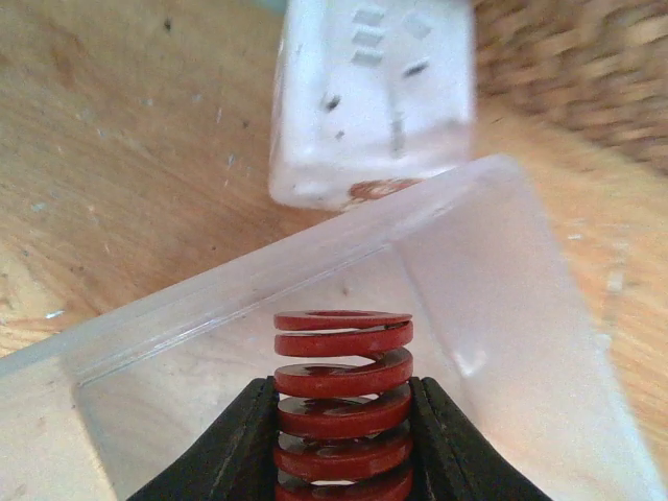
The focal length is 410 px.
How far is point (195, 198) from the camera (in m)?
0.150
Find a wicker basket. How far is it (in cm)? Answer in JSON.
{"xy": [578, 63], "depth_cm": 14.7}
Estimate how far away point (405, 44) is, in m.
0.113
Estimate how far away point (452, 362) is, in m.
0.166
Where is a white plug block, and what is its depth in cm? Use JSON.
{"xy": [374, 96], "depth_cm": 10.9}
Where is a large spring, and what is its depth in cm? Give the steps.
Location: (344, 446)
Endpoints: (279, 406), (409, 406)
Span in pixels = 409 - 279 = 130 px
Actual span: about 2.6 cm
Distance = focal length * actual span / span in pixels = 410 * 2.6 / 130 = 8.2 cm
